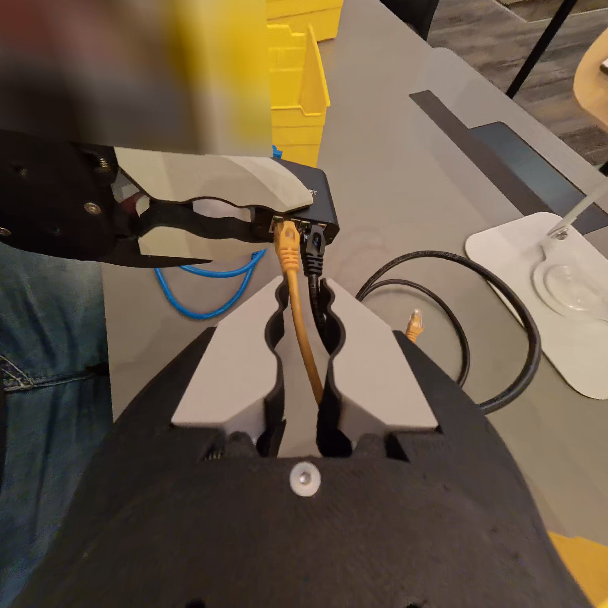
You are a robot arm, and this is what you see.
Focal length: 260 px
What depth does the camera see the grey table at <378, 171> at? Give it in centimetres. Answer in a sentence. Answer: The grey table at <378, 171> sits 40.9 centimetres from the camera.
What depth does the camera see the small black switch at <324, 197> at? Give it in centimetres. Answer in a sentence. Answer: The small black switch at <324, 197> sits 15.9 centimetres from the camera.
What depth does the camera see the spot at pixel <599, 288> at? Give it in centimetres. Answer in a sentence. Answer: The spot at pixel <599, 288> sits 31.2 centimetres from the camera.
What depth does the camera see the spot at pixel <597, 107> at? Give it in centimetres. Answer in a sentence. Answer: The spot at pixel <597, 107> sits 21.5 centimetres from the camera.
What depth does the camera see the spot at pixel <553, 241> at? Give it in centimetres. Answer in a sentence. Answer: The spot at pixel <553, 241> sits 34.3 centimetres from the camera.
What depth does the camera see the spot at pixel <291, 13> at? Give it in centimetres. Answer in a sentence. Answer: The spot at pixel <291, 13> sits 52.6 centimetres from the camera.
